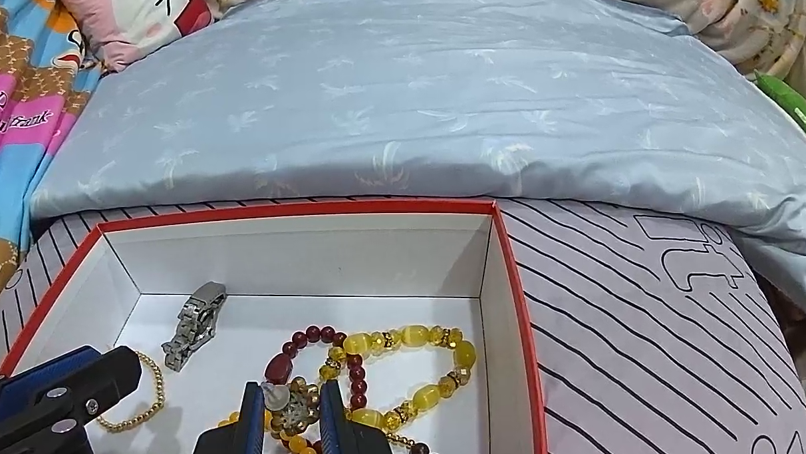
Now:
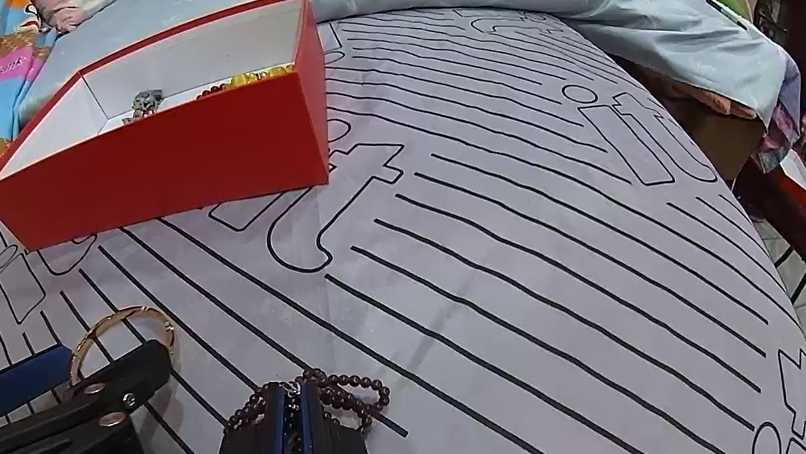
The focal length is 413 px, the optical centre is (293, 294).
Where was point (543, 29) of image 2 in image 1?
[727, 276]
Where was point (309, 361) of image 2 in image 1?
out of view
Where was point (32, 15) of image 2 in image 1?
[74, 46]
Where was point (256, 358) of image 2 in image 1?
out of view
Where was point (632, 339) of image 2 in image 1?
out of view
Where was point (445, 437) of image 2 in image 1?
out of view
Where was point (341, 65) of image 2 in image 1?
hidden
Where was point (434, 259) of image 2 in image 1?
out of view
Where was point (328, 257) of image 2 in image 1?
out of view
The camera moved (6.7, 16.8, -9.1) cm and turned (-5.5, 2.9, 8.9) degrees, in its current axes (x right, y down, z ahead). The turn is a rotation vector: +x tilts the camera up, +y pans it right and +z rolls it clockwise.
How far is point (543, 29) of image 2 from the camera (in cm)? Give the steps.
Same point in image 1: (727, 276)
Lens distortion: too large to triangulate
Depth by eye ≈ 27.1 cm
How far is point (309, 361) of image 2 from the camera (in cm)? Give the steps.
Same point in image 1: out of view, so can't triangulate
Depth by eye ≈ 15.7 cm
